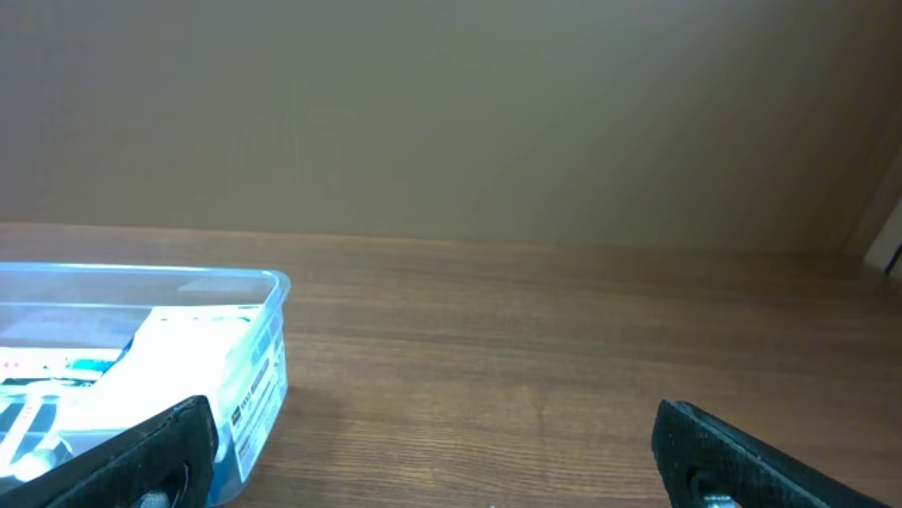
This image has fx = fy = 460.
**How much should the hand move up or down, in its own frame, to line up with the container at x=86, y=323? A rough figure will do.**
5 inches down

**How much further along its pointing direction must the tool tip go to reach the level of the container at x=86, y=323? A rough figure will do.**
8 inches

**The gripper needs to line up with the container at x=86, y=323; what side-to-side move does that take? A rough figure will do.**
10 inches to the left

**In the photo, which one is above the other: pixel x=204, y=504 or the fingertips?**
the fingertips

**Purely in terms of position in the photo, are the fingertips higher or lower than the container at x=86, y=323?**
lower

